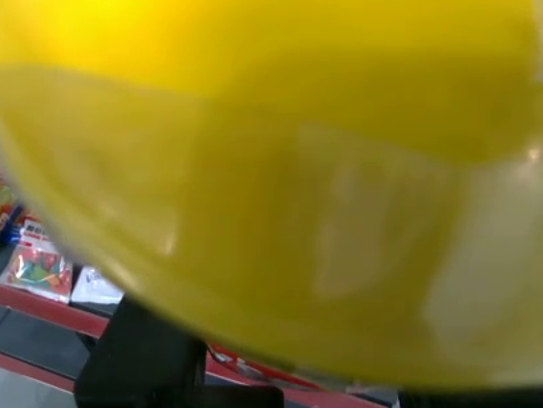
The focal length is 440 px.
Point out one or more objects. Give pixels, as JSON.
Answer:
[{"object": "yellow lid", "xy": [270, 132]}]

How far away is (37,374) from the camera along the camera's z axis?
1.020 meters

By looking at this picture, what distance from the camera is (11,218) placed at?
73.0 centimetres

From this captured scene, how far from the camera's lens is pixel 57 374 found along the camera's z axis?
1.003m

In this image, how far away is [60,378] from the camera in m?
1.008

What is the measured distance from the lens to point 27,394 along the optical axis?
1036 millimetres

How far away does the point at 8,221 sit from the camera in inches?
28.54
